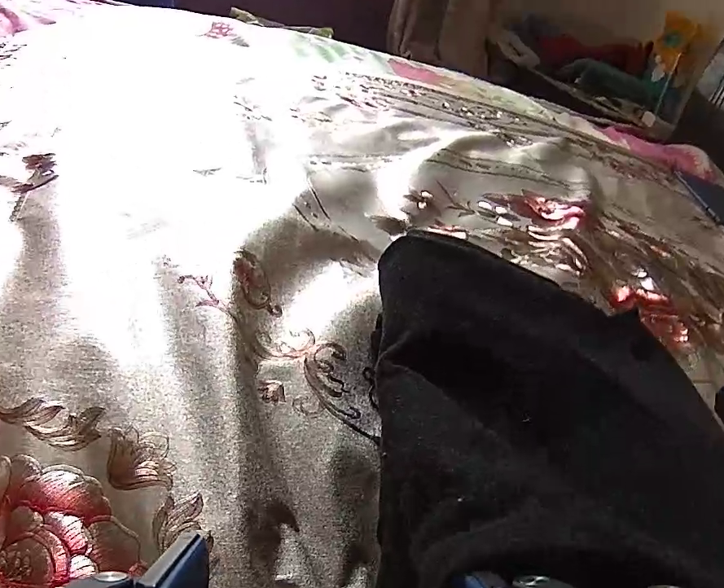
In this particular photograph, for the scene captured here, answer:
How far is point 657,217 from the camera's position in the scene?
73.0 centimetres

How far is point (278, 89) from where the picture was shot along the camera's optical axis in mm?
669

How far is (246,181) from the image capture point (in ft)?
1.334

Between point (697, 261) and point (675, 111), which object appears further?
point (675, 111)

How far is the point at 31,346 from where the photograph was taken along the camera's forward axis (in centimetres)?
22.1

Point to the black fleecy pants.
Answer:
(550, 445)

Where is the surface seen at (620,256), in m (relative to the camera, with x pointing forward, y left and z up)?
(0.539, -0.242, 0.043)

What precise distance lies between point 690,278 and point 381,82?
0.519 m

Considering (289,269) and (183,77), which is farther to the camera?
(183,77)

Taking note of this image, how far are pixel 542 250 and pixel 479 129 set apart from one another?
1.151ft

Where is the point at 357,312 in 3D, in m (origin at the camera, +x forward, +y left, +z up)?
(0.311, 0.002, -0.009)

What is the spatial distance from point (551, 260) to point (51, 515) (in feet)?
1.299

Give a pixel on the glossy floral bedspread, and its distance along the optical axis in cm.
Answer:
(29, 265), 26.4 cm

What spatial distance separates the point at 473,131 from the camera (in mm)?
761

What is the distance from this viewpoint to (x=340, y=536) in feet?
0.671

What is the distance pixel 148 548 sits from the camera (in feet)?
0.559

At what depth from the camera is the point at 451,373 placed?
0.203m

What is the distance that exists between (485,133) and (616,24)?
1690 mm

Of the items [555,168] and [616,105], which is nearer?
[555,168]
